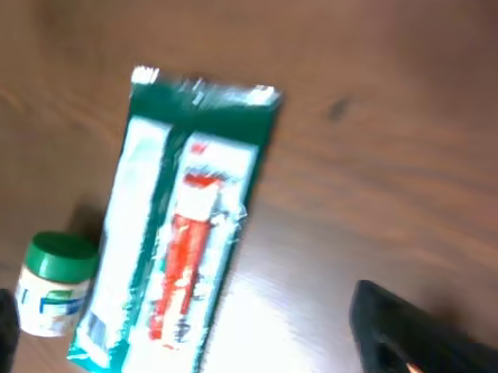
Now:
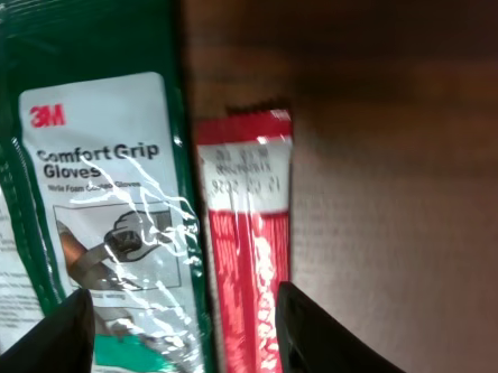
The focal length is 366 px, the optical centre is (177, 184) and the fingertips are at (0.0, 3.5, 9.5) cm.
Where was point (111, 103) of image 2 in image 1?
[227, 154]
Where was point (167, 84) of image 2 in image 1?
[254, 156]
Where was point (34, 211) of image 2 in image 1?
[168, 187]
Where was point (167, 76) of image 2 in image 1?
[256, 152]
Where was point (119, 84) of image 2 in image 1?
[235, 148]
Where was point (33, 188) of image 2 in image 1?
[173, 177]
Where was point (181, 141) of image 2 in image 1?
[249, 182]
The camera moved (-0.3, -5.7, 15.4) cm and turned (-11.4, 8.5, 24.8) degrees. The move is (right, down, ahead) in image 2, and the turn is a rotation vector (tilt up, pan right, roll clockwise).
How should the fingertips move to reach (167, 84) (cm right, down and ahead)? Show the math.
Same point in image 1: (254, 156)
Lens distortion: small, but the point shifts too little to triangulate reliably
Estimated depth ≈ 12.3 cm
Right of the camera = (x - centre x) · depth / focal length = (167 - 177) · 12.3 / 366 = -0.3 cm
Down from the camera = (y - centre y) · depth / focal length = (84 - 184) · 12.3 / 366 = -3.4 cm
From the fingertips = (right, down, depth) - fingertips = (-0.3, -3.4, 12.3) - (0.0, 3.5, 9.5) = (-0.3, -6.9, 2.8) cm
Is that point where the fingertips would close? no
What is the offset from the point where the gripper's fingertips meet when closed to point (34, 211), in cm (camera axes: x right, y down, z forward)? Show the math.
Same point in image 1: (168, 187)
Lens distortion: small
With the camera's turn undone = (168, 187) rotated by (11.4, -8.5, -24.8) degrees = (100, 131)
Disparity in y = 131 - 211 = -80 px
Pixels from centre = 131 - 184 = -53 px
Depth = (focal length · move down - pixels from centre · move ahead) / disparity = (366 · (-5.7) - (-53) · 15.4) / (-80) = (-2086.2 - (-816.2)) / (-80) = -1270 / (-80) = 15.9 cm
Right of the camera = (x - centre x) · depth / focal length = (34 - 177) · 15.9 / 366 = -6.2 cm
Down from the camera = (y - centre y) · depth / focal length = (211 - 184) · 15.9 / 366 = 1.2 cm
From the fingertips = (right, down, depth) - fingertips = (-6.2, 1.2, 15.9) - (0.0, 3.5, 9.5) = (-6.2, -2.3, 6.4) cm
Is that point where the fingertips would close? no
